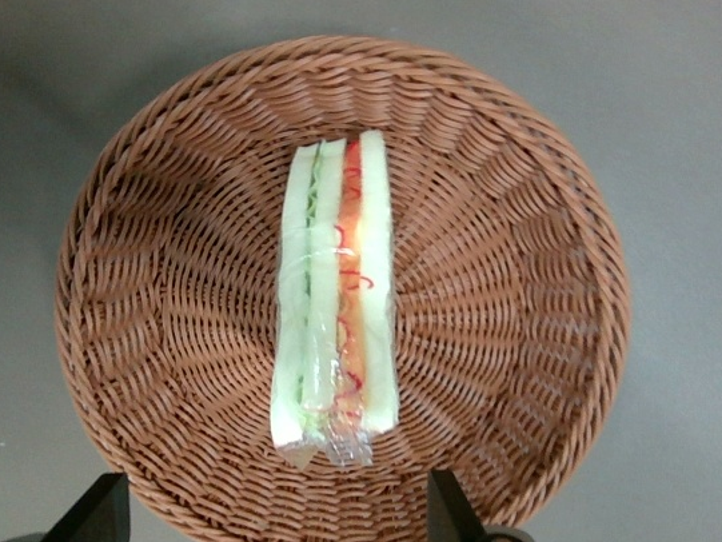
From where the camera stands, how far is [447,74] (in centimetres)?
23.4

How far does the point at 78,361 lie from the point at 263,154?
14.7cm

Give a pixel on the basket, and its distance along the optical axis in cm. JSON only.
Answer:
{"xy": [160, 240], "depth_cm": 29.2}

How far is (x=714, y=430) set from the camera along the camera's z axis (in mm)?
339

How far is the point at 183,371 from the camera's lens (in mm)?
315

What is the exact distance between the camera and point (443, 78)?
0.234m

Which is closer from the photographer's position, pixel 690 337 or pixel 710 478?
pixel 690 337

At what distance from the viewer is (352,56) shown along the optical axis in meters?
0.232

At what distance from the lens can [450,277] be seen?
0.293 meters

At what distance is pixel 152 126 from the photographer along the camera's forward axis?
0.238 m

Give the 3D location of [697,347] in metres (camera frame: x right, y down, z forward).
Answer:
(0.211, 0.048, 0.326)

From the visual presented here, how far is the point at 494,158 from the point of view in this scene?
0.862 ft

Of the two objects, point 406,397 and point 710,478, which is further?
point 710,478

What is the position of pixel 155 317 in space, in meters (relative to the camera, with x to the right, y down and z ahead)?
(-0.123, 0.028, 0.307)

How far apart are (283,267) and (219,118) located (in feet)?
0.290

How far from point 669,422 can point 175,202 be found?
337 millimetres

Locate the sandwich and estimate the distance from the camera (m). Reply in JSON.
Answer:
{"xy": [336, 295], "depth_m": 0.212}

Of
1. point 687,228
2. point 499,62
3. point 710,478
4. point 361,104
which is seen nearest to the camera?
point 361,104

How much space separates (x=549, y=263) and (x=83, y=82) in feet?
0.912
